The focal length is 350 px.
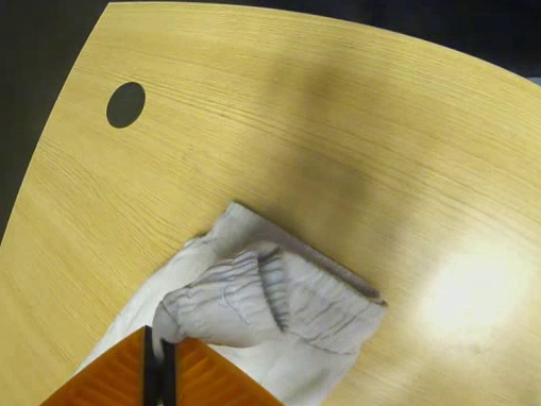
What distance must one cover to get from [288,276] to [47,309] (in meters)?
0.30

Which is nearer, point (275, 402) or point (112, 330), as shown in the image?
point (275, 402)

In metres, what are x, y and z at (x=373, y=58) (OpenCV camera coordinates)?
(0.088, -0.118, 0.232)

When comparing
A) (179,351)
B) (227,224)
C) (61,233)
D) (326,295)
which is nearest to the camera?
(179,351)

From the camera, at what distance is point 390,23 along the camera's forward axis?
514 millimetres

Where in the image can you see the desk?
(321, 115)

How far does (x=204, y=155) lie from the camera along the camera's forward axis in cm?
27.0

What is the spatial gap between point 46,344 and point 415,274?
1.265 feet

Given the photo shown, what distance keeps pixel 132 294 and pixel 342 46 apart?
296mm

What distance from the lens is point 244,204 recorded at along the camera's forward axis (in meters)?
0.25

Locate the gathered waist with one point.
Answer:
(263, 300)

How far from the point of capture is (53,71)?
329 mm

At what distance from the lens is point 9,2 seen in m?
0.22

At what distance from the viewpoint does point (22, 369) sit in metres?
0.31

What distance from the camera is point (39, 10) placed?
25.9 centimetres

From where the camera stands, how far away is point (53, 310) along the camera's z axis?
0.31m

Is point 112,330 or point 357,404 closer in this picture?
point 357,404

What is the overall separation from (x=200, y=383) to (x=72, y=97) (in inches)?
15.46

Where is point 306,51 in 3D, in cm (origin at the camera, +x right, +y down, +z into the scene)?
(3.8, -13.5, 25.2)
